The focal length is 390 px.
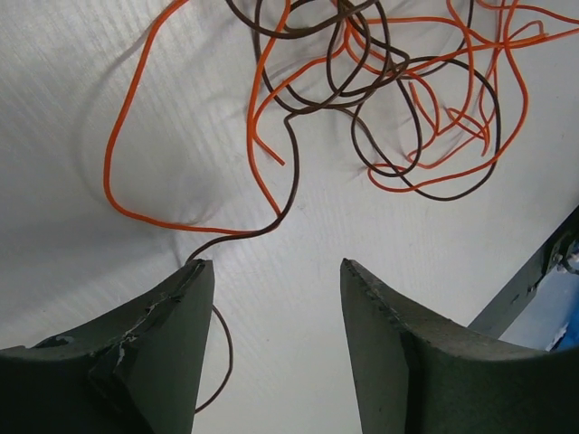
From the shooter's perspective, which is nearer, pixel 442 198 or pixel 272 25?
pixel 272 25

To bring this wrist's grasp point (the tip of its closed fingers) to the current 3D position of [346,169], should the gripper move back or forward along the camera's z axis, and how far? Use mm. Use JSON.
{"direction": "forward", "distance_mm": 61}

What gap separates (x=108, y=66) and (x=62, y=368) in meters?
0.10

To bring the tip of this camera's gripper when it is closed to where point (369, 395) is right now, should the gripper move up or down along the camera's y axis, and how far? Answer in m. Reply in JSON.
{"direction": "down", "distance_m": 0.028}

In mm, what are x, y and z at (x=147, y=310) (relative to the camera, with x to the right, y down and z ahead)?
(-34, 22, 90)

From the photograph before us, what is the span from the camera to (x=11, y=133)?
0.11 metres

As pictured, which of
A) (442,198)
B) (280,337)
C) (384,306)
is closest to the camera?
(384,306)

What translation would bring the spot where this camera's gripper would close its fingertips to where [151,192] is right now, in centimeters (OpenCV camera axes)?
(-4.6, -2.8, -0.3)

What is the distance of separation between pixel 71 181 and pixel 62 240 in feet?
0.07

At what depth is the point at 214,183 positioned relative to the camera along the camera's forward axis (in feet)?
0.53

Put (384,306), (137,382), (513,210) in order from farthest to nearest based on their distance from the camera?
(513,210) > (384,306) > (137,382)

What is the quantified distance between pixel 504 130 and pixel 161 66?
271 mm

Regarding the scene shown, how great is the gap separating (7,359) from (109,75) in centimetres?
10.7

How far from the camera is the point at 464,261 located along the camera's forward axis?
0.36m

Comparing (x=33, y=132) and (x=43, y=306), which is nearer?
(x=33, y=132)

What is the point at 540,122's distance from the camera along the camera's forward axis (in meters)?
0.34

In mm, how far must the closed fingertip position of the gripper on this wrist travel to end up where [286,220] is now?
52

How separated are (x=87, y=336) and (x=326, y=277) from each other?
0.587 feet

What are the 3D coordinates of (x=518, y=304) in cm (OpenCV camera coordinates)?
(32.6, 12.4, 55.8)

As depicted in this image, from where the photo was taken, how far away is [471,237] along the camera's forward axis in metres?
0.35

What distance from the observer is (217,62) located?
14.2cm

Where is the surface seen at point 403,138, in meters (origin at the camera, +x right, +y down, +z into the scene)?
(0.066, -0.046, 0.230)

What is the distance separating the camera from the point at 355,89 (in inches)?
7.51

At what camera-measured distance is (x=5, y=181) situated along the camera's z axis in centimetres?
11.6

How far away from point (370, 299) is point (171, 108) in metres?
0.10

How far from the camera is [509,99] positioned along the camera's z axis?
289 millimetres

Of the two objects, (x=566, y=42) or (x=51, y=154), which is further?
(x=566, y=42)
